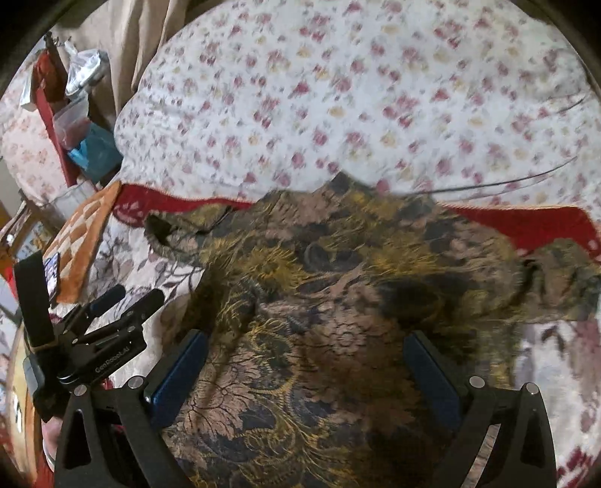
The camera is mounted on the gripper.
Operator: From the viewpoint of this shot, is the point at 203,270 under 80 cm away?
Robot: Yes.
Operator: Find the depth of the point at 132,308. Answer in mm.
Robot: That's 159 mm.
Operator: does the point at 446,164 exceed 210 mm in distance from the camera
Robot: Yes.
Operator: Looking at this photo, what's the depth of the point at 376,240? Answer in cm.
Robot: The camera is 30.2 cm from the point at 376,240.
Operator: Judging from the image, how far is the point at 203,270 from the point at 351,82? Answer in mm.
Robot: roughly 410 mm
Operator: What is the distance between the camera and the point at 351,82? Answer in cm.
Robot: About 30.8 cm.
